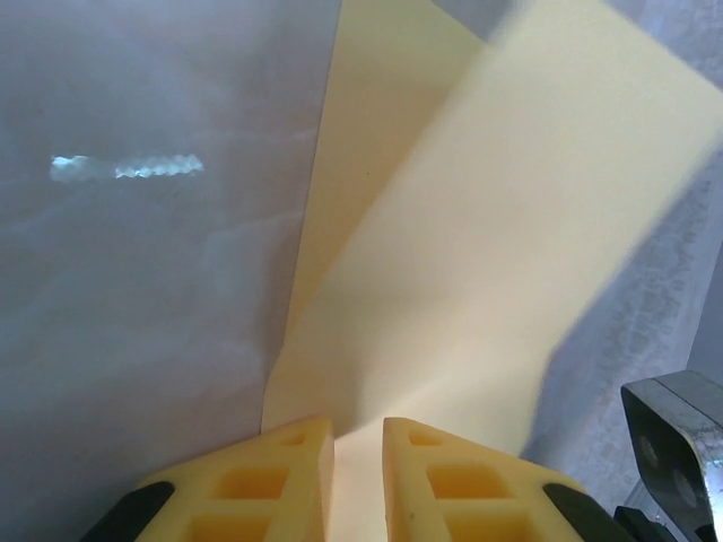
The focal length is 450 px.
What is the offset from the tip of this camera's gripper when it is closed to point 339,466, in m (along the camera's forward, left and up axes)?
(0.008, 0.004, -0.010)

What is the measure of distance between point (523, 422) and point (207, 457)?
141 millimetres

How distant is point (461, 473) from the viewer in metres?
0.071

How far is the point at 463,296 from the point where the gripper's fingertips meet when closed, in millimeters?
49

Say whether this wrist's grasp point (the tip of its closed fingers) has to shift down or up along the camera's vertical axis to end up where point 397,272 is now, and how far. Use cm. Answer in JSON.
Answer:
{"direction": "up", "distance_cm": 3.5}

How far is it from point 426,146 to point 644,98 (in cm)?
14.2

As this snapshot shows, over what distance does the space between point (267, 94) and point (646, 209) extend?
22.1 centimetres

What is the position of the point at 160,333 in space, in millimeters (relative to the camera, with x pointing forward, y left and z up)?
(65, 28, -9)

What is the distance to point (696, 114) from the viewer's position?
24.0 centimetres

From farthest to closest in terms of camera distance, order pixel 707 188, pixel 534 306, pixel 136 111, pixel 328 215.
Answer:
pixel 707 188 → pixel 534 306 → pixel 328 215 → pixel 136 111

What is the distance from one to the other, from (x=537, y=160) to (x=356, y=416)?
9.0 centimetres

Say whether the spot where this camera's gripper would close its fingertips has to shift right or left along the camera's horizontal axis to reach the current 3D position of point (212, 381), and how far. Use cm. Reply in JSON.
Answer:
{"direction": "left", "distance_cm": 2.4}

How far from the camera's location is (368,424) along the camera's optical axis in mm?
105

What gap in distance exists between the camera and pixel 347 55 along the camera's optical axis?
75 mm

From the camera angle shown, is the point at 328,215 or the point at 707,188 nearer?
the point at 328,215

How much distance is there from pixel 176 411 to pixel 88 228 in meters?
0.031

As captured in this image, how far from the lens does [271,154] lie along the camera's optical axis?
7.0 centimetres

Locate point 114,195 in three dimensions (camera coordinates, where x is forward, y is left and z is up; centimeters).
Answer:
(5.6, 3.0, 1.0)

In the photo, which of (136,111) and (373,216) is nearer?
(136,111)

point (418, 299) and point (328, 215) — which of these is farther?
point (418, 299)

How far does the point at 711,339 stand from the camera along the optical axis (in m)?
0.524

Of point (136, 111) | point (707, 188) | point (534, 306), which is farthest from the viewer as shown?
point (707, 188)

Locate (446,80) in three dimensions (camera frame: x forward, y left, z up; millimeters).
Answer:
(93, -20, 41)

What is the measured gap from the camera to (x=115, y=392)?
0.204ft

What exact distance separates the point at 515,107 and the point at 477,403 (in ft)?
0.294

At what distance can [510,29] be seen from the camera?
10.5 centimetres

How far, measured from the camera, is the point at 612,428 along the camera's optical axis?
0.292 meters
